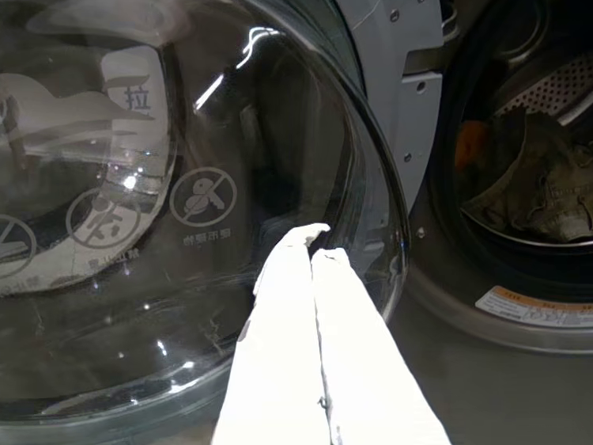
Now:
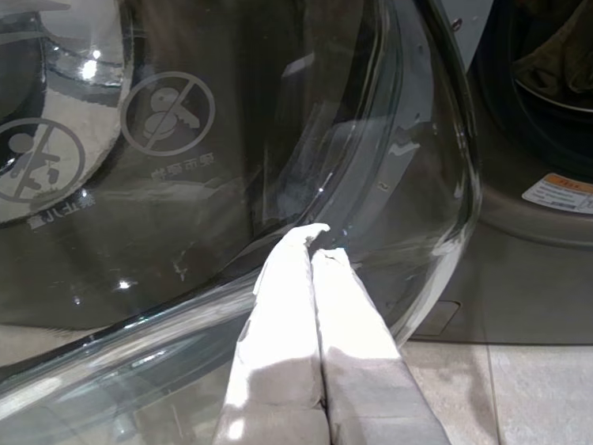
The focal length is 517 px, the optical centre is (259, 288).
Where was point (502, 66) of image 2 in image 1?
[449, 196]
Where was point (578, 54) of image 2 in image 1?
[515, 199]
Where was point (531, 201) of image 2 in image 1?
[483, 309]
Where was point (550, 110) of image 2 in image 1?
[495, 238]
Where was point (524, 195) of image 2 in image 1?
[477, 304]
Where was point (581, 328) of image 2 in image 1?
[541, 438]
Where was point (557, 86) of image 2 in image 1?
[503, 224]
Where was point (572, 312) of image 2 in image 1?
[530, 418]
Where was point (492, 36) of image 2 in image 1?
[440, 174]
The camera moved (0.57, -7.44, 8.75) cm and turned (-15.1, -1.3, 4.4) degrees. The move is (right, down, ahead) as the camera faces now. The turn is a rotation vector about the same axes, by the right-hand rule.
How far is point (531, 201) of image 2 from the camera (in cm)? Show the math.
In image 1: (483, 309)
Lens distortion: small
With the camera's turn undone = (483, 309) rotated by (15.1, 1.3, -4.4) degrees = (500, 152)
Parallax in y = 152 - 201 = -49 px
Pixels from centre = 152 - 288 = -136 px
Depth = (focal length · move down - pixels from centre · move ahead) / parallax = (517 · (-7.44) - (-136) · 8.75) / (-49) = (-3846.48 - (-1190)) / (-49) = -2656.48 / (-49) = 54.2 cm
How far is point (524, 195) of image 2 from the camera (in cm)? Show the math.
In image 1: (477, 304)
Lens distortion: small
With the camera's turn undone = (477, 304) rotated by (15.1, 1.3, -4.4) degrees = (493, 147)
Parallax in y = 147 - 195 = -48 px
Pixels from centre = 147 - 288 = -141 px
Depth = (focal length · move down - pixels from centre · move ahead) / parallax = (517 · (-7.44) - (-141) · 8.75) / (-48) = (-3846.48 - (-1233.75)) / (-48) = -2612.73 / (-48) = 54.4 cm
